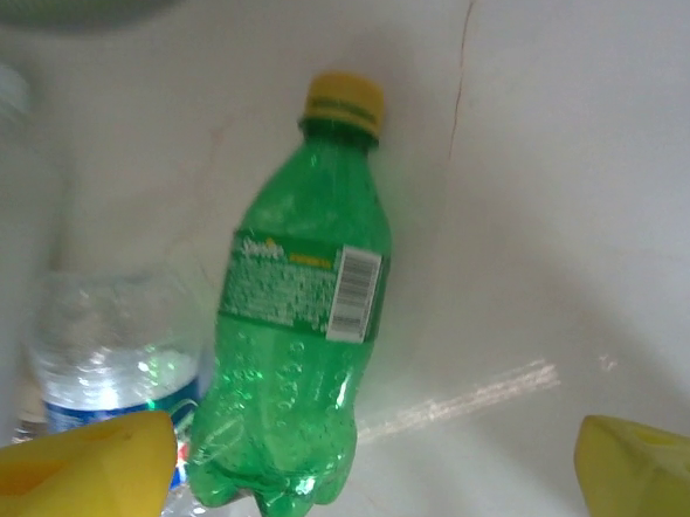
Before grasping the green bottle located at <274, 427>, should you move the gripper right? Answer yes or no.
No

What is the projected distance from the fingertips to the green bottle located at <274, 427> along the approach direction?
1.8 inches

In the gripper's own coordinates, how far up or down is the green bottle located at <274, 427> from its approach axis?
Down by 1.7 inches

